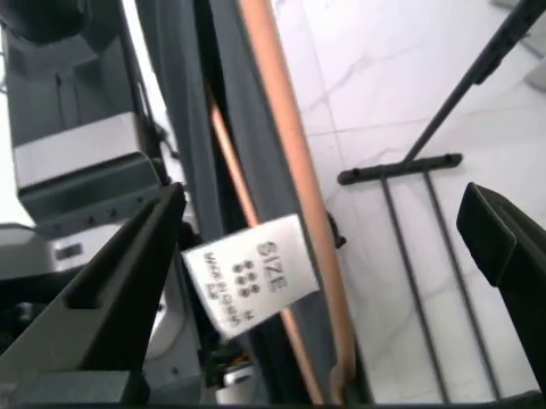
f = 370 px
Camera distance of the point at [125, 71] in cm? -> 43.2
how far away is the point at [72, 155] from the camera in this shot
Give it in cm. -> 40.3
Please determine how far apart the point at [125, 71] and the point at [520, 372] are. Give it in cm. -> 118.8
